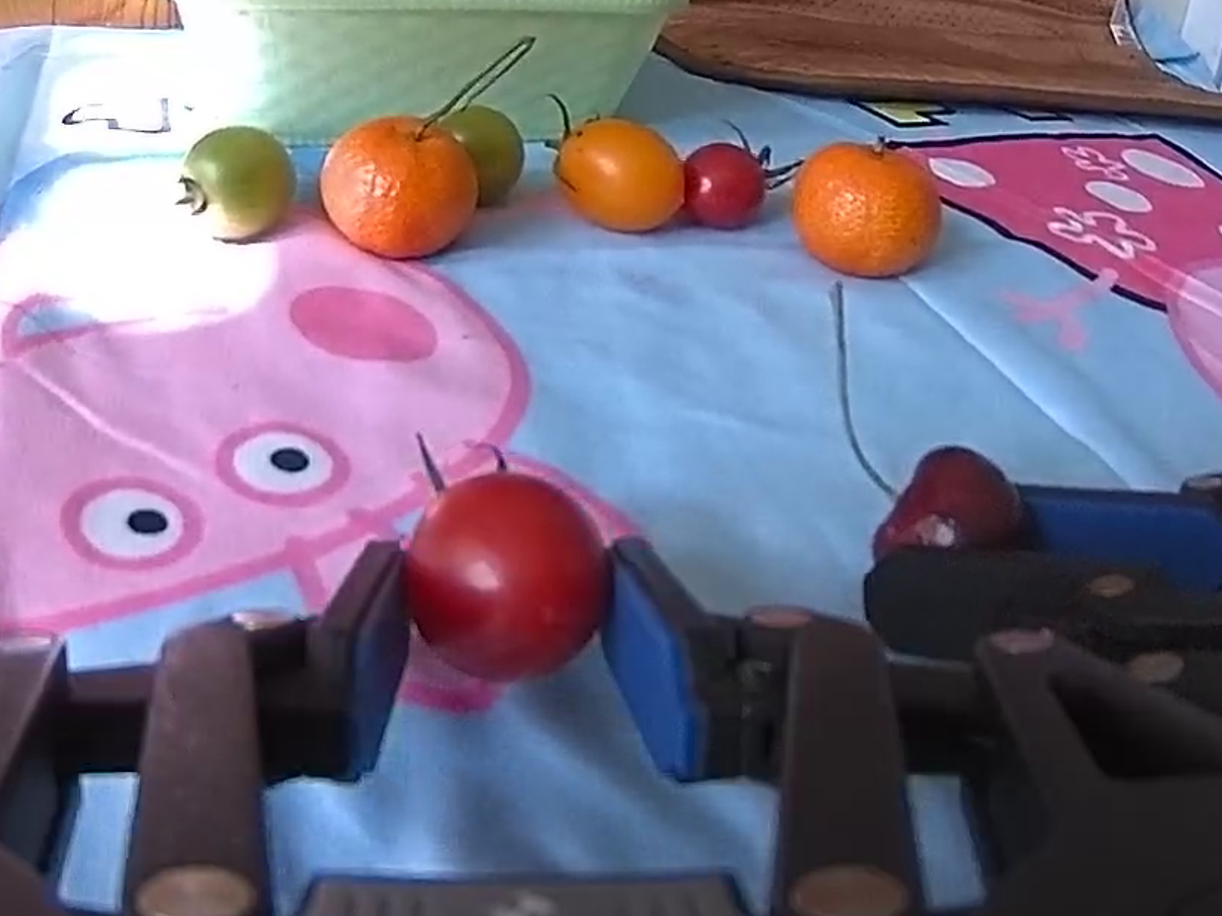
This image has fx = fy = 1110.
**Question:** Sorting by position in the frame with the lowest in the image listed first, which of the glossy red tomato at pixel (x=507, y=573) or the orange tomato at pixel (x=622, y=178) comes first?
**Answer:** the glossy red tomato

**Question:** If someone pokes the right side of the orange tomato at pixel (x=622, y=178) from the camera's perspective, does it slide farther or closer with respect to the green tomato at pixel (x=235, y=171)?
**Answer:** closer

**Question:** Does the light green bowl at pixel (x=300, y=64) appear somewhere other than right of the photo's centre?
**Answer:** yes

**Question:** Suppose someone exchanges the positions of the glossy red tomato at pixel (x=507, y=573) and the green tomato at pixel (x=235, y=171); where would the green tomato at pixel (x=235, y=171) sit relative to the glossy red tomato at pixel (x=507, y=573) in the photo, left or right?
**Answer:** right

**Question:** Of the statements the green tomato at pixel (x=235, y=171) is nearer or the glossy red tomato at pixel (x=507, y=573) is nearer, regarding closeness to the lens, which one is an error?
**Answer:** the green tomato is nearer

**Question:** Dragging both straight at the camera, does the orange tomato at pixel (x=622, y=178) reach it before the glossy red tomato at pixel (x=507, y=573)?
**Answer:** no

